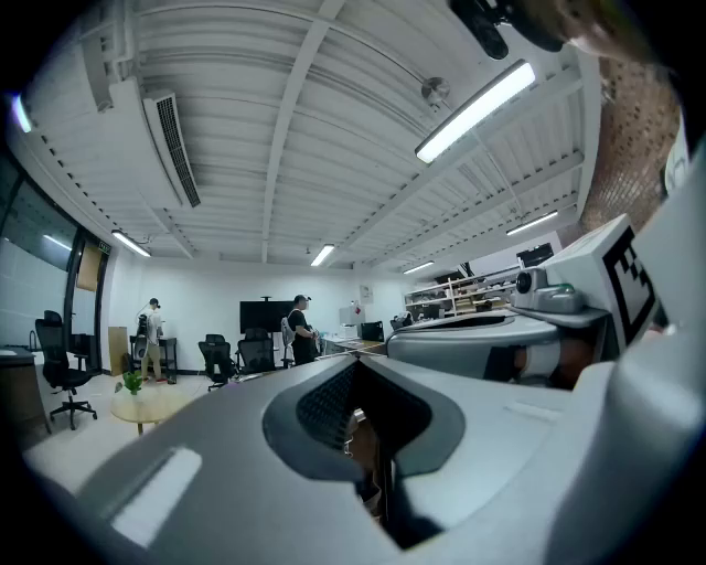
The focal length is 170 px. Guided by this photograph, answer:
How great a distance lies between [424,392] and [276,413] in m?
0.066

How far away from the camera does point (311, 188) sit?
2251mm

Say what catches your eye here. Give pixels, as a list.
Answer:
- wall screen (265, 318)

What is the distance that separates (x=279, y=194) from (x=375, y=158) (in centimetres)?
146.8

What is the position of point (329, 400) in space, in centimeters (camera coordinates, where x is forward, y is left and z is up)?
(8.0, 1.5, -7.5)

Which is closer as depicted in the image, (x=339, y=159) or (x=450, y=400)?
(x=450, y=400)

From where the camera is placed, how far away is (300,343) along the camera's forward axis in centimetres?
240.4

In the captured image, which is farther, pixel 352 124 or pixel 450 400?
pixel 352 124

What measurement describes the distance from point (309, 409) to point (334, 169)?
243.0 centimetres

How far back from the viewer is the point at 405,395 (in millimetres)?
69

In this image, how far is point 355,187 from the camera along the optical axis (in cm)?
236.6

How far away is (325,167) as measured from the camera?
1.975 meters

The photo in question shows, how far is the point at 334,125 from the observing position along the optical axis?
4.846ft

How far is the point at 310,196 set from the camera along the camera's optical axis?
2.403 m

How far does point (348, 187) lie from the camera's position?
2.346 meters

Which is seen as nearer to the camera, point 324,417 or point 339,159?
point 324,417

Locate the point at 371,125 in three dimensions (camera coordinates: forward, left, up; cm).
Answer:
(151.6, -18.4, 161.5)

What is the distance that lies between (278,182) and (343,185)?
36.76 inches
